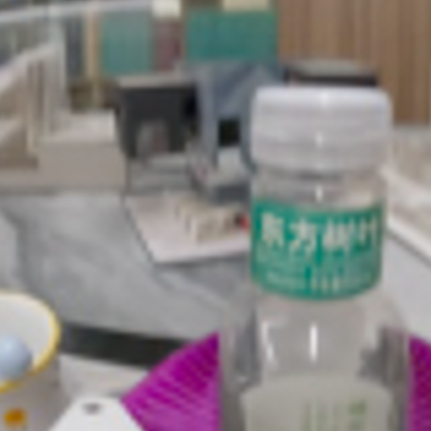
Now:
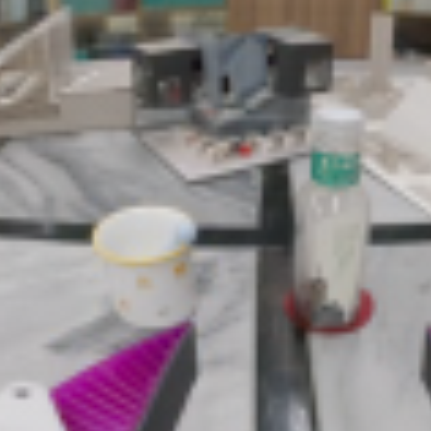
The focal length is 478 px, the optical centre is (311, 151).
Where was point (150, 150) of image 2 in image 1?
[129, 218]
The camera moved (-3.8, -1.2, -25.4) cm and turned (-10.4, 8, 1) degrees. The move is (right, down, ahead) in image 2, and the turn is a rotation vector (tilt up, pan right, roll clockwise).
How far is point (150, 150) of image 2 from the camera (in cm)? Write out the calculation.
Same point in image 1: (129, 218)
Lens distortion: too large to triangulate
Depth by eye: about 84.2 cm
